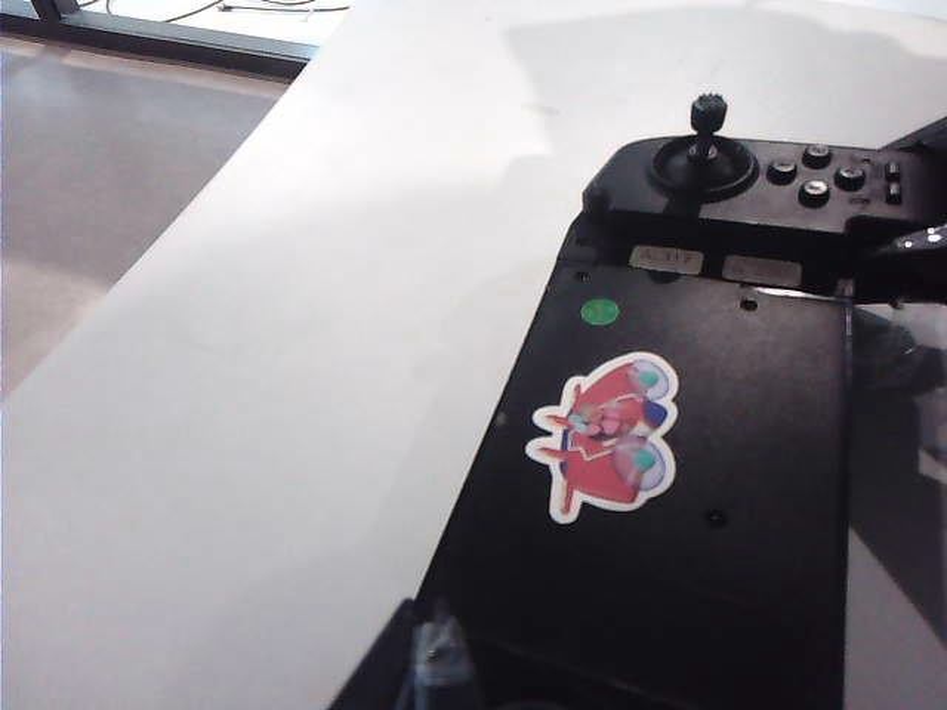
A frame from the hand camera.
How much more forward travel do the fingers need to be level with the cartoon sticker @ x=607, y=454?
5.9 cm
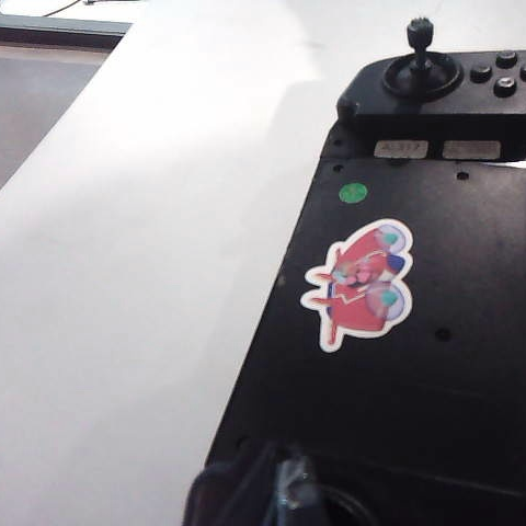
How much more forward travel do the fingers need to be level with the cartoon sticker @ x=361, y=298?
6.1 cm
